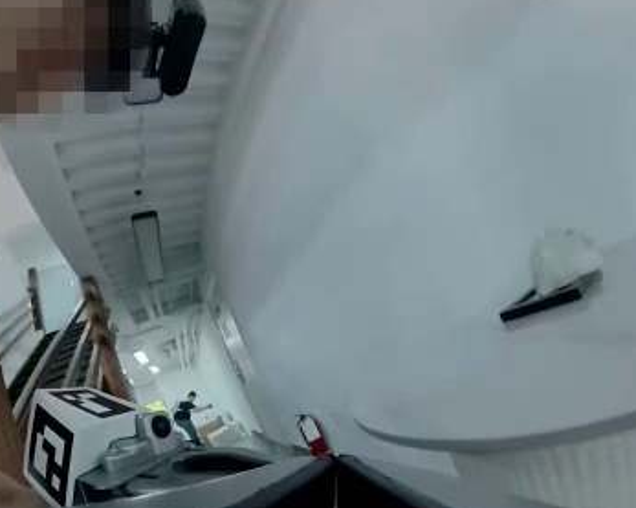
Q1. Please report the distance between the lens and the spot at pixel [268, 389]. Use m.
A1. Approx. 2.52 m

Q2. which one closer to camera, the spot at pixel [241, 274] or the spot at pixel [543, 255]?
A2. The spot at pixel [543, 255]

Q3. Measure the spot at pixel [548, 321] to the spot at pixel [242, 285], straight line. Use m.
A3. Approx. 2.26 m

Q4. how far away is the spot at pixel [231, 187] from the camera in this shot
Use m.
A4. Approx. 2.03 m

